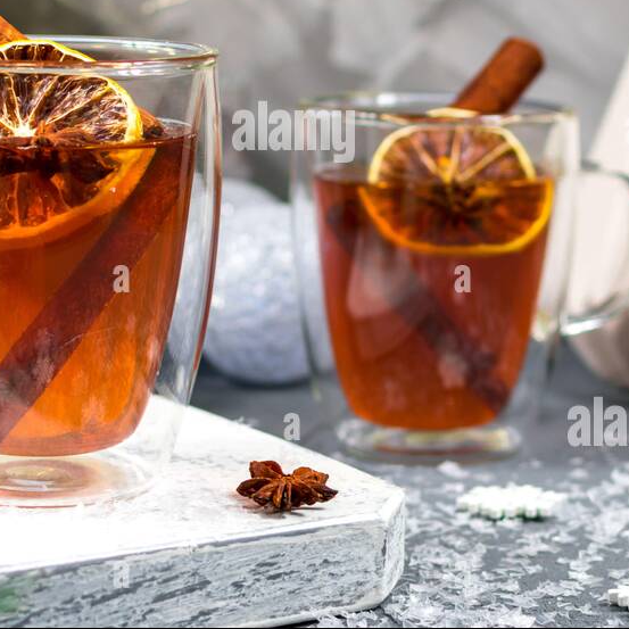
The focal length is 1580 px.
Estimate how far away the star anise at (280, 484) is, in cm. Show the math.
Endpoints: (242, 480), (334, 497)
Physical size ≈ 2.9 cm
Size in the image = √((334 − 242)² + (497 − 480)²) = 94 px
Depth = focal length × physical size ÷ size in the image = 1580 × 2.9 ÷ 94 = 48.7 cm
